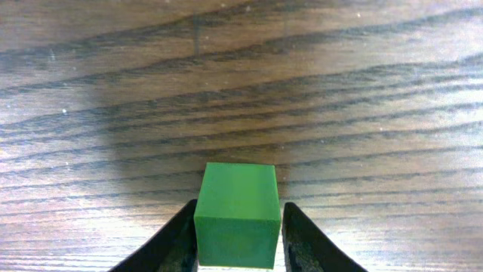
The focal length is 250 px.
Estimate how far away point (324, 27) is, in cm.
7.0
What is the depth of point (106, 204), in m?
0.109
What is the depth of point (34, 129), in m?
0.091
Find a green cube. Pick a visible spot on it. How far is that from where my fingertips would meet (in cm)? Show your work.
Where the fingertips would meet: at (241, 214), depth ≈ 9.9 cm
Green cube: at (237, 212), depth ≈ 7.4 cm
Ahead = object depth - fingertip depth = 7.4 - 9.9 = -2.5 cm
Right of the fingertips ≈ -0.1 cm
Down from the fingertips ≈ -0.8 cm
Straight-line distance = √(ahead² + right² + down²) = √((-2.5)² + (-0.1)² + (-0.8)²) = 2.6 cm
